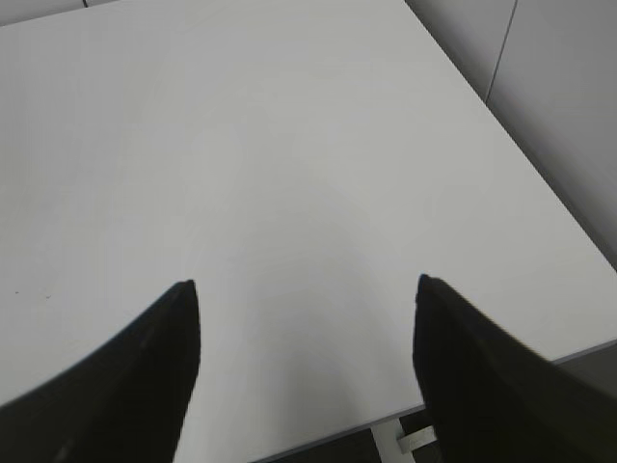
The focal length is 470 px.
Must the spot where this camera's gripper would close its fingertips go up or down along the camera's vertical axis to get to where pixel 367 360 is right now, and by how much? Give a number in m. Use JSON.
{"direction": "down", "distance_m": 0.076}

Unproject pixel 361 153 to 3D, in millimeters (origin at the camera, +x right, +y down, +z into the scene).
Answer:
(47, -56, 438)

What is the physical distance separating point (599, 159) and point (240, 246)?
30.5cm

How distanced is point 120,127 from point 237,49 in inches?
6.25

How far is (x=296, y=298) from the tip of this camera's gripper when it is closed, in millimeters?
241

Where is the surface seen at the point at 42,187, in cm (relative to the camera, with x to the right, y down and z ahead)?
(-24.5, -2.4, 43.7)

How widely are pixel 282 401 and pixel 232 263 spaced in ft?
0.38

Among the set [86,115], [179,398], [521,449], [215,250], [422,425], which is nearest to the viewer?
[521,449]

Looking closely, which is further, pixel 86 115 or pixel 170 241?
pixel 86 115

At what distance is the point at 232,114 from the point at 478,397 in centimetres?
43.0

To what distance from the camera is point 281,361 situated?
0.33 m

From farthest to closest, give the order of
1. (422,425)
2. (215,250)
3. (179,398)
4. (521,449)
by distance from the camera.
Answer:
(215,250), (422,425), (179,398), (521,449)

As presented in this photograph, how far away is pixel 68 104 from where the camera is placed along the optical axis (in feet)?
1.64

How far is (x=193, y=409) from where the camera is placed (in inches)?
12.49

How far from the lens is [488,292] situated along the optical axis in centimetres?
35.2

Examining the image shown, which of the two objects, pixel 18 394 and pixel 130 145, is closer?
pixel 18 394

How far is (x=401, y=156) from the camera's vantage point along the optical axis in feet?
1.42

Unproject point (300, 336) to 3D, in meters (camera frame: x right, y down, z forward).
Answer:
(-0.008, 0.088, 0.342)

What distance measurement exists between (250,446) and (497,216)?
0.26 m

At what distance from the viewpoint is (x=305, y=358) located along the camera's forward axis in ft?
1.09

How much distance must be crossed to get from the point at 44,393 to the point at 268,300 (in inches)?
11.38

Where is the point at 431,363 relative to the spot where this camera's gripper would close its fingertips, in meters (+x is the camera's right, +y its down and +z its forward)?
(0.028, 0.008, -0.014)

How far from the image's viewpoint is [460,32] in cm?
54.4

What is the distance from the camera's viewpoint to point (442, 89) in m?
0.48

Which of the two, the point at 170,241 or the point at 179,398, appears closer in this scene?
the point at 179,398

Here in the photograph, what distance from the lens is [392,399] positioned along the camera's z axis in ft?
1.03

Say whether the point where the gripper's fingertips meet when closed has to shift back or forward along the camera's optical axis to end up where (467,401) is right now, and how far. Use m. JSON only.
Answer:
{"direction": "back", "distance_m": 0.033}
